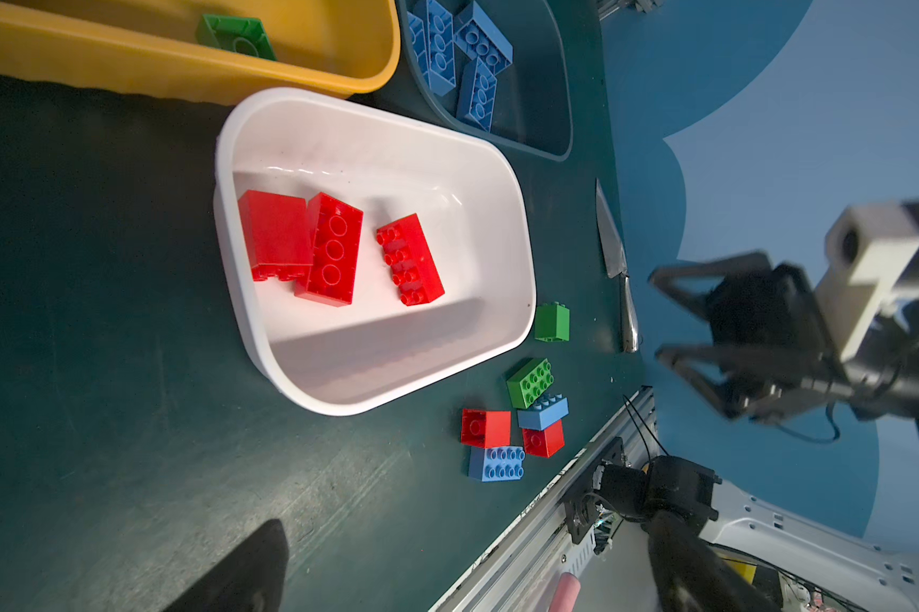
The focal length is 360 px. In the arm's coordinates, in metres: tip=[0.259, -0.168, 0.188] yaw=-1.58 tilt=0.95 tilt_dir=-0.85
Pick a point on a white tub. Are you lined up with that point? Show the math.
White tub: pixel (348, 357)
Going straight down, the gripper lands at: (248, 439)
Offset right in the image ≈ 0.062 m
Offset up in the image ≈ 0.047 m
Image right, in the arm's axes = (cos(yaw), sin(yaw)) = (cos(-1.58), sin(-1.58)) = (-0.009, -1.000)
Image up, in the arm's axes = (-sin(yaw), cos(yaw)) = (1.000, -0.009)
Move = offset right * image right + offset up * image up = 0.062 * (-0.009, -1.000) + 0.047 * (1.000, -0.009) = (0.046, -0.062) m
New position = tip + move = (0.259, -0.168) + (0.046, -0.062) = (0.305, -0.230) m
Distance to move = sqrt(0.046^2 + (-0.062)^2) = 0.077 m
Lined up (within 0.02 m)? 0.077 >= 0.02, so no
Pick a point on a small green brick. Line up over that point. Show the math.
Small green brick: pixel (530, 382)
Going straight down, the gripper lands at: (248, 439)
Offset right in the image ≈ 0.274 m
Offset up in the image ≈ 0.023 m
Image right, in the arm's axes = (cos(yaw), sin(yaw)) = (cos(-1.58), sin(-1.58)) = (-0.009, -1.000)
Image up, in the arm's axes = (-sin(yaw), cos(yaw)) = (1.000, -0.009)
Move = offset right * image right + offset up * image up = 0.274 * (-0.009, -1.000) + 0.023 * (1.000, -0.009) = (0.021, -0.274) m
New position = tip + move = (0.259, -0.168) + (0.021, -0.274) = (0.280, -0.442) m
Distance to move = sqrt(0.021^2 + (-0.274)^2) = 0.275 m
Already lined up (within 0.02 m)? 0.275 >= 0.02, so no
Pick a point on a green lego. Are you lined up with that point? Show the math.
Green lego: pixel (231, 33)
Going straight down, the gripper lands at: (248, 439)
Offset right in the image ≈ -0.028 m
Offset up in the image ≈ 0.216 m
Image right, in the arm's axes = (cos(yaw), sin(yaw)) = (cos(-1.58), sin(-1.58)) = (-0.009, -1.000)
Image up, in the arm's axes = (-sin(yaw), cos(yaw)) = (1.000, -0.009)
Move = offset right * image right + offset up * image up = -0.028 * (-0.009, -1.000) + 0.216 * (1.000, -0.009) = (0.216, 0.026) m
New position = tip + move = (0.259, -0.168) + (0.216, 0.026) = (0.475, -0.142) m
Distance to move = sqrt(0.216^2 + 0.026^2) = 0.218 m
Lined up (within 0.02 m)? 0.218 >= 0.02, so no
